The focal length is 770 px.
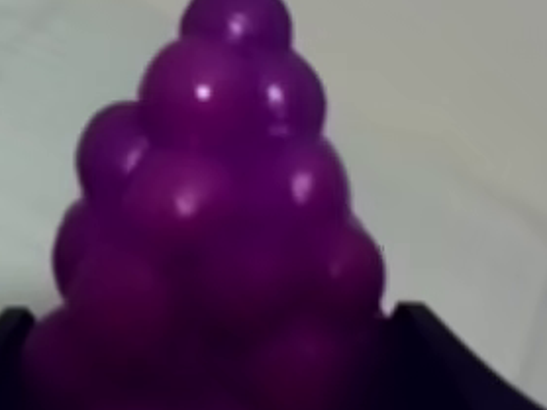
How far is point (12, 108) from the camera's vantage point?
1.657 ft

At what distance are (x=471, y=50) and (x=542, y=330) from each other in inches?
8.45

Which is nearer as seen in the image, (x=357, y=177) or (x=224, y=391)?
(x=224, y=391)

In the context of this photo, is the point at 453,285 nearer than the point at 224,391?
No

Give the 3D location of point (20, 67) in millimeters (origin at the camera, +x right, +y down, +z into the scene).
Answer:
(-180, -97, 517)

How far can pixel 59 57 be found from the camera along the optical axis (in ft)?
1.730

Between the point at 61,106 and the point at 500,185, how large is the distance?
33.1cm

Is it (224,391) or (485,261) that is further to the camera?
(485,261)

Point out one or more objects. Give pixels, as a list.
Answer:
- grapes (222,242)

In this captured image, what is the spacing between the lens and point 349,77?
554 mm

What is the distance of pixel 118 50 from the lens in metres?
0.540

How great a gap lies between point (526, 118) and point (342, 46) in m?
0.143

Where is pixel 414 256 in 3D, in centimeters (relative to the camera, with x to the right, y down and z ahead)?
(10.1, 3.7, 54.0)

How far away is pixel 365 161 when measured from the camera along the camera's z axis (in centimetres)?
56.2

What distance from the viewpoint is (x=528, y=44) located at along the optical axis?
473 mm

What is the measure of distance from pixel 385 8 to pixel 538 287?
23.9 centimetres

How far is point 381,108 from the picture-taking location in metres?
0.561

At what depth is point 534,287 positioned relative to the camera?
0.555 m
